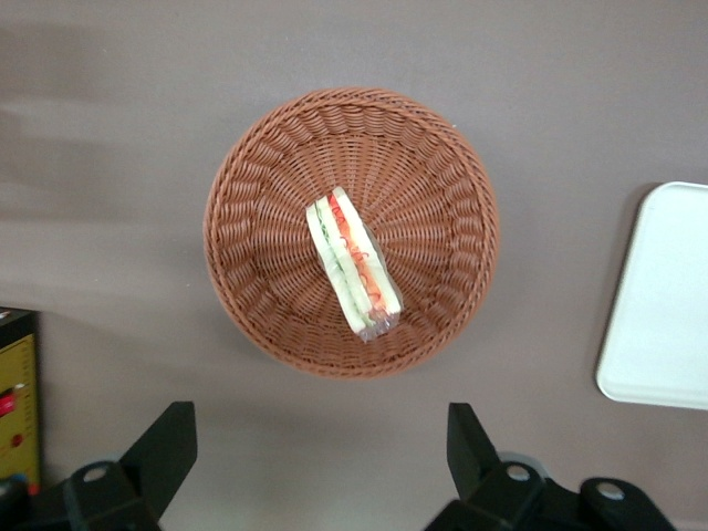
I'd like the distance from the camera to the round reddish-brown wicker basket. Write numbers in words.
Four hundred thirty-four millimetres

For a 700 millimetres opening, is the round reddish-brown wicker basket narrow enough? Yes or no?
Yes

